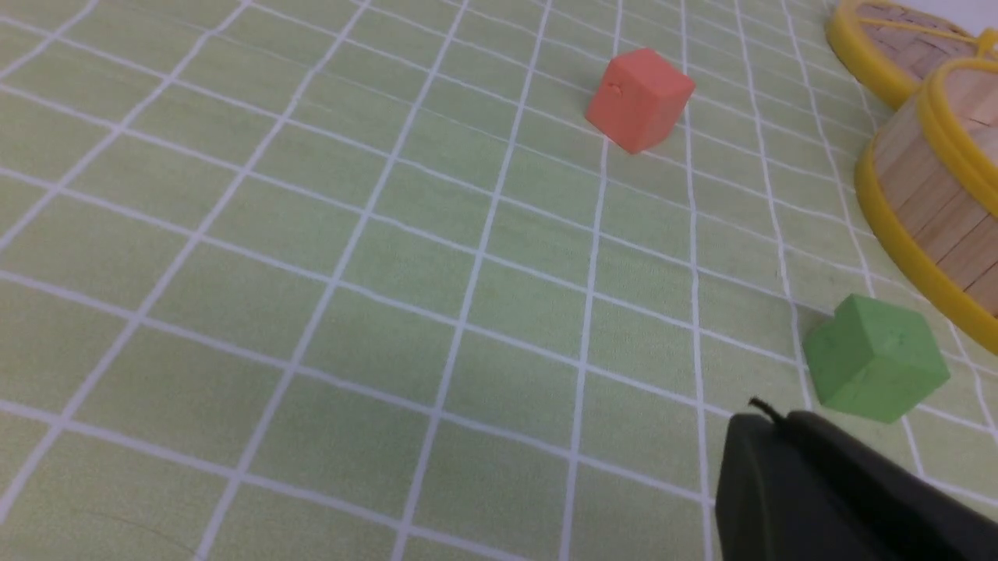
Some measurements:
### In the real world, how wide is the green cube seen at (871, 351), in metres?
Approx. 0.056 metres.

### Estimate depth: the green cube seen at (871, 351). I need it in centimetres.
Approx. 28.2 centimetres.

